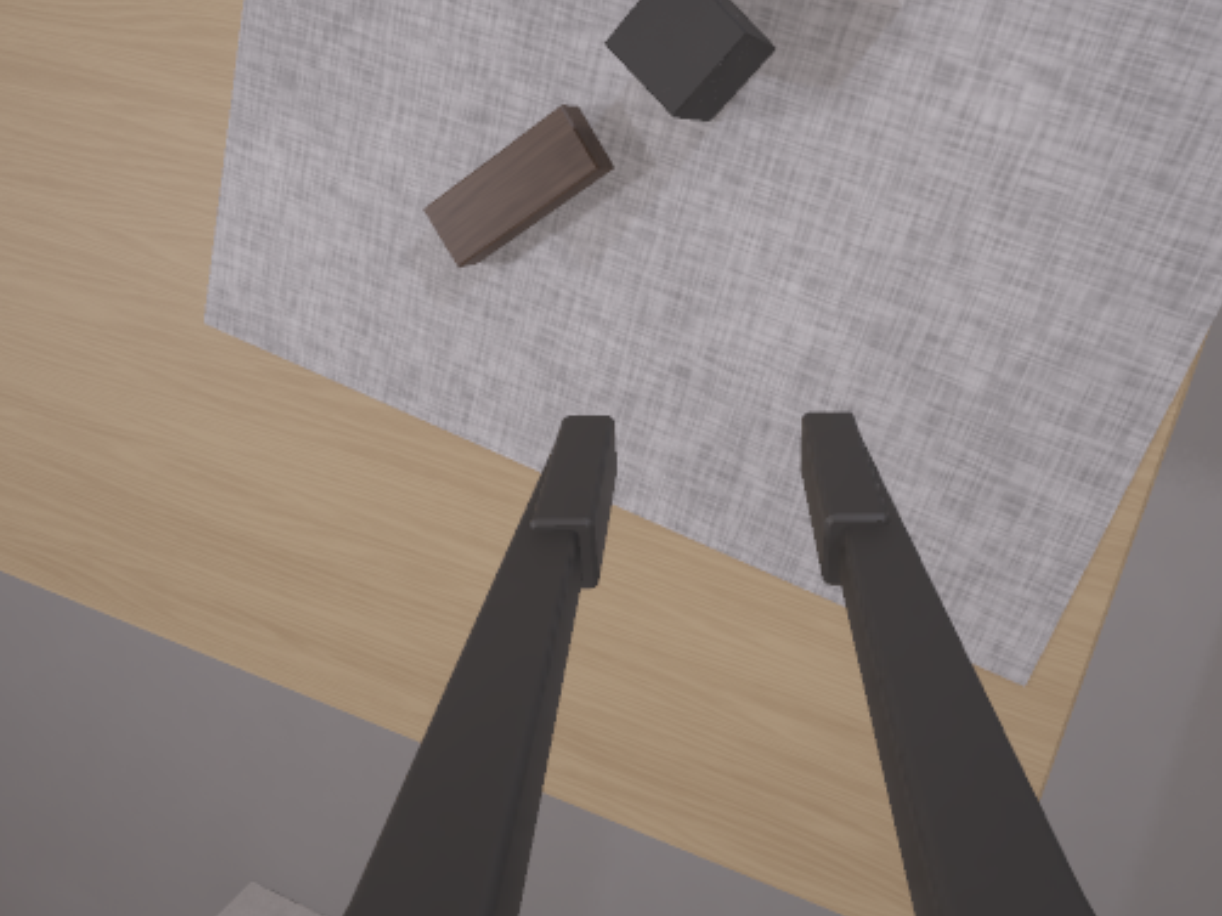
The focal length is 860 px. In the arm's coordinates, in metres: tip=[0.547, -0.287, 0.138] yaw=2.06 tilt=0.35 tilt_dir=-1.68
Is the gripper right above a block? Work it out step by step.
Block: pixel (688, 44)
Where the gripper would land: (881, 248)
Gap right in the picture ≈ -0.062 m
Gap up in the picture ≈ 0.073 m
Picture right, in the arm's axes = (cos(yaw), sin(yaw)) = (cos(2.06), sin(2.06)) = (-0.470, 0.883)
Picture up, in the arm's axes = (-sin(yaw), cos(yaw)) = (-0.883, -0.470)
Move = gap right × picture right + gap up × picture up = -0.062 × (-0.470, 0.883) + 0.073 × (-0.883, -0.470) = (-0.035, -0.089) m
Target = tip + move = (0.547, -0.287) + (-0.035, -0.089) = (0.512, -0.376) m
Length of the move = √((-0.035)² + (-0.089)²) = 0.096 m
Lined up (within 0.02 m)? 0.096 ≥ 0.02, so no
